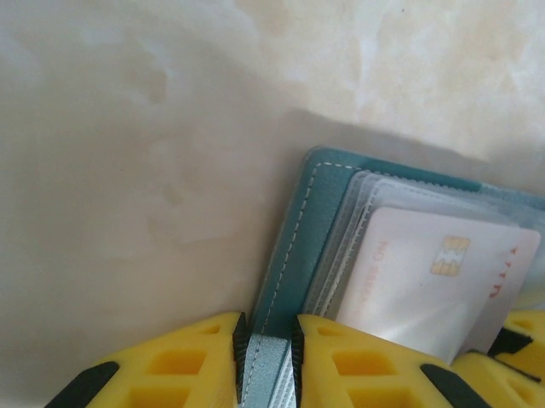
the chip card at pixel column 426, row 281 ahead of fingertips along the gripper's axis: 1.0 centimeters
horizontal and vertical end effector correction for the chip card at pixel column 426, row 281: right: 4.6 centimeters, up: 0.9 centimeters
